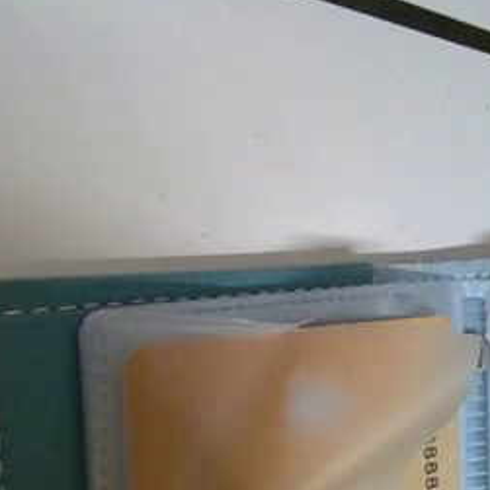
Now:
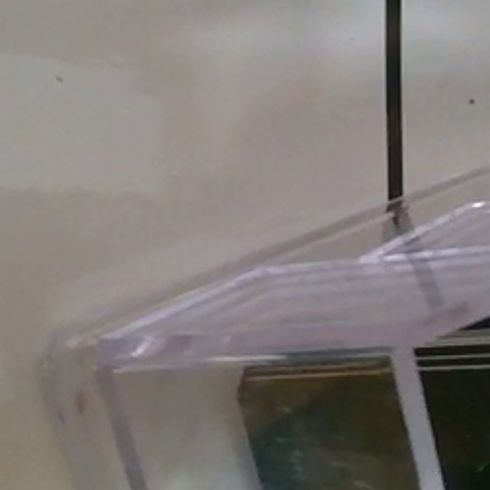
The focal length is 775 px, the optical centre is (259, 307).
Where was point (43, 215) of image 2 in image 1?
out of view
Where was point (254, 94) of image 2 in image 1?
out of view
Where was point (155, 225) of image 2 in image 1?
out of view
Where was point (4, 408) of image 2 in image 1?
out of view
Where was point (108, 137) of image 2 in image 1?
out of view
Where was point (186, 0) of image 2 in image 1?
out of view
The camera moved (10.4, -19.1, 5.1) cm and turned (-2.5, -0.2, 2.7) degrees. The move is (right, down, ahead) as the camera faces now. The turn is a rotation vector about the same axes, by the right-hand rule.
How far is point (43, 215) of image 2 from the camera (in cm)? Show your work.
Same point in image 1: out of view, so can't triangulate
Depth by eye ≈ 9.8 cm
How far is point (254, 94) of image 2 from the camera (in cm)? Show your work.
Same point in image 1: out of view, so can't triangulate
Depth by eye ≈ 11.6 cm
